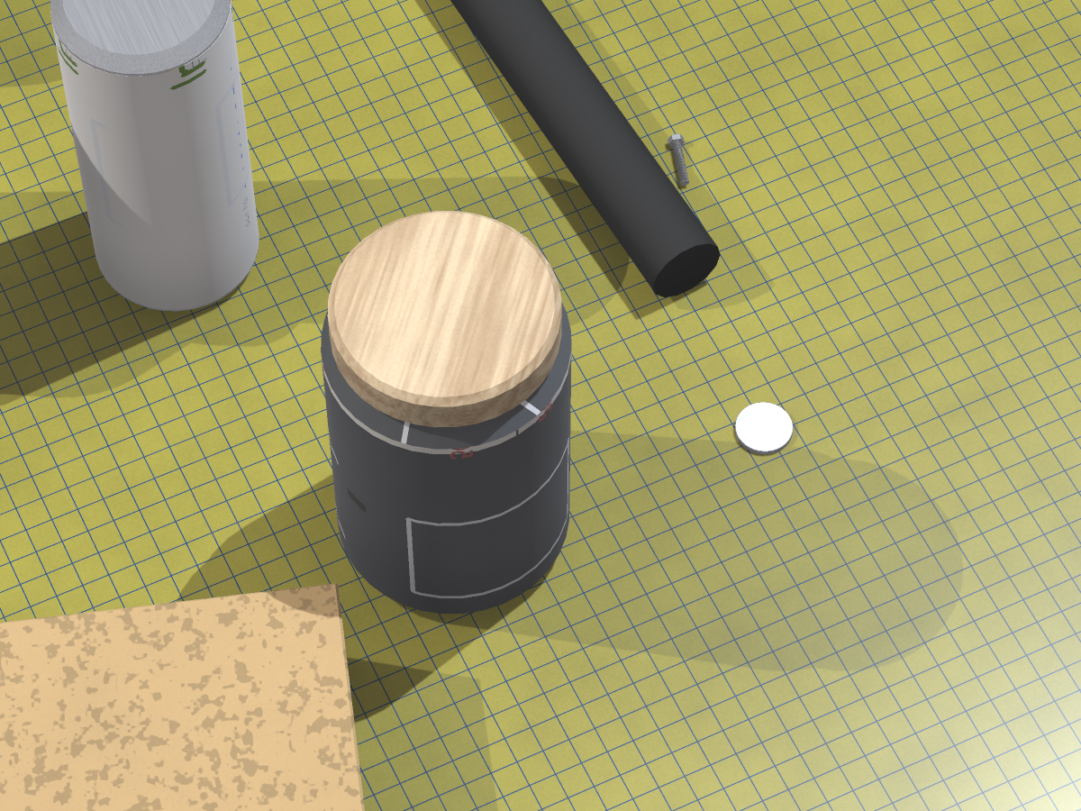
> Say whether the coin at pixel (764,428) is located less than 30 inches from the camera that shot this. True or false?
False.
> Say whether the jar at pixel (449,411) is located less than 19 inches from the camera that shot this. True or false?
False.
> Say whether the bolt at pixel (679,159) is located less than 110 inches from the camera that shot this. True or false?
True.
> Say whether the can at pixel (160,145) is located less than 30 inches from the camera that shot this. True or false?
False.
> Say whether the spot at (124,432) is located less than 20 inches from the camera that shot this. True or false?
False.
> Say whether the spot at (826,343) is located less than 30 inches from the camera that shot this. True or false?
False.
